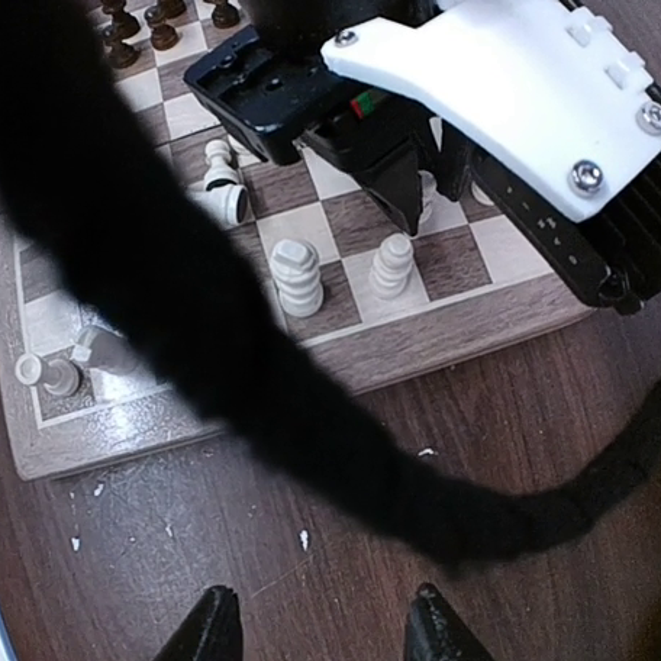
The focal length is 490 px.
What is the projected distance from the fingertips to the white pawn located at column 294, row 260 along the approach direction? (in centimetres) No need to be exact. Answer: 9 centimetres.
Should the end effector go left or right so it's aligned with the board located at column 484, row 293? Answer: Right.
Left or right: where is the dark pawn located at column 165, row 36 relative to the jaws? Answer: Left.
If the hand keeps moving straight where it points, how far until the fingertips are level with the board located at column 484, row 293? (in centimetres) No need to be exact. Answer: 14 centimetres.
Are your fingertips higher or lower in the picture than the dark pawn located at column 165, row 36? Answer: Lower.
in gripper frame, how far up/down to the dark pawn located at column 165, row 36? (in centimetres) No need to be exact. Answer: Up by 15 centimetres.
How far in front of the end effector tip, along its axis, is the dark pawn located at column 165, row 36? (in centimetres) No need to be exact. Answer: 22 centimetres.
